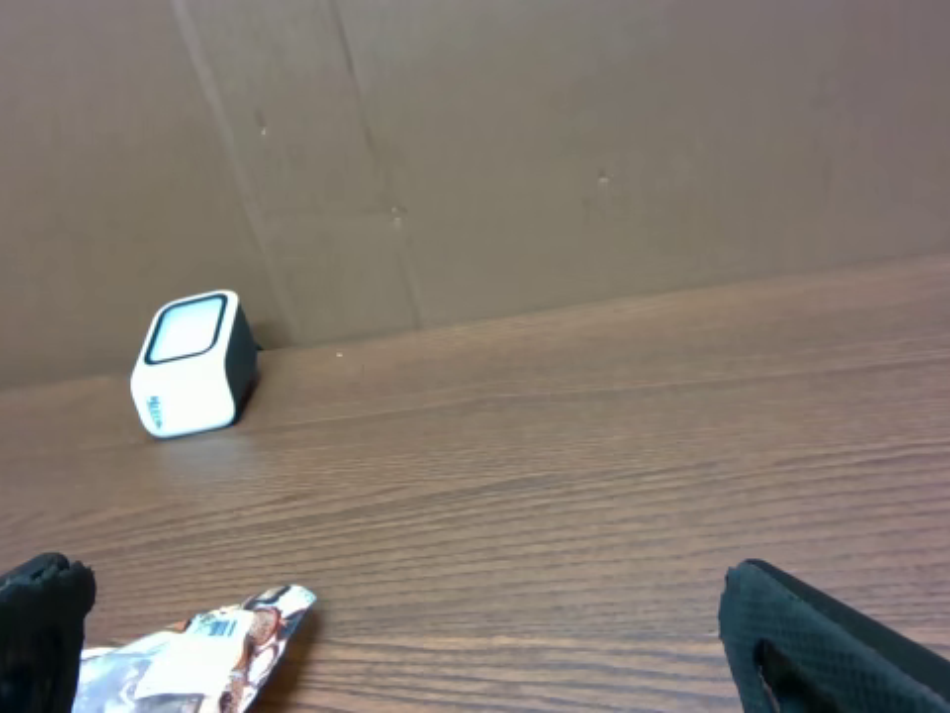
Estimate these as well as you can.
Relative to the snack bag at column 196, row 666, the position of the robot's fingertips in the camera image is higher.
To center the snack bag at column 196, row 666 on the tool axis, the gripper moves 10 cm left and 18 cm down.
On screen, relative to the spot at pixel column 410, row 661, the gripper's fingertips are higher.
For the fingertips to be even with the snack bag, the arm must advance 13 cm.
